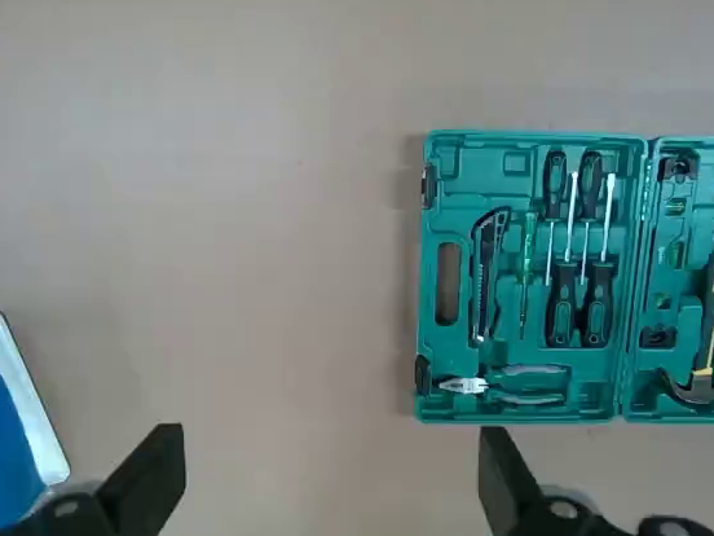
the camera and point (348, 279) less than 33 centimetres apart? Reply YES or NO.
NO.
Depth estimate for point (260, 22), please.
Point (260, 22) has a depth from the camera of 57 centimetres.
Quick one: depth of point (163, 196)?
Point (163, 196) is at a depth of 60 centimetres.
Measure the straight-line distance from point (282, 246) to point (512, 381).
The estimated distance from point (512, 381) to point (282, 246) is 33 centimetres.
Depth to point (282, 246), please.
Seen from the camera, point (282, 246) lies at a depth of 62 centimetres.
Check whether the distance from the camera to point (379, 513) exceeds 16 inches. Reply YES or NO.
YES.
